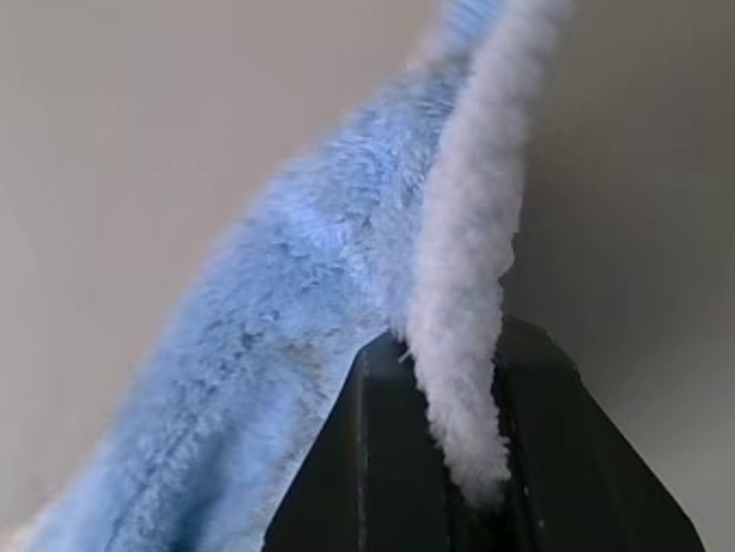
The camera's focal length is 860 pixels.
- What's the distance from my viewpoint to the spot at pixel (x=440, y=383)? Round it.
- about 7 centimetres
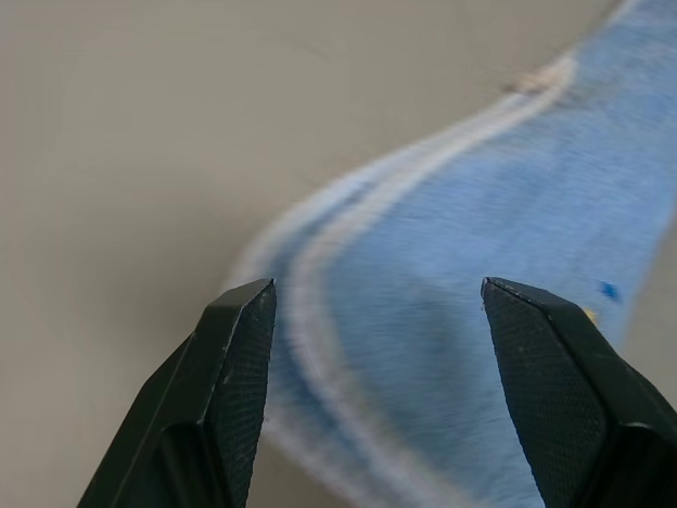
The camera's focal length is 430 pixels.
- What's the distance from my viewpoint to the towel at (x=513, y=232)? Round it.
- about 15 centimetres
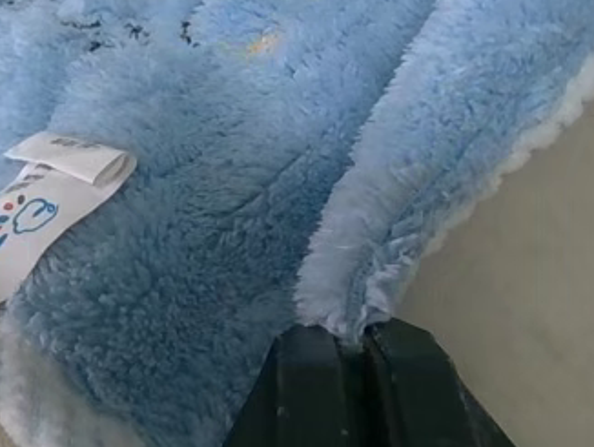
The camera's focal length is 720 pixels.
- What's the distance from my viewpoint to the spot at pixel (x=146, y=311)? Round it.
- about 10 centimetres
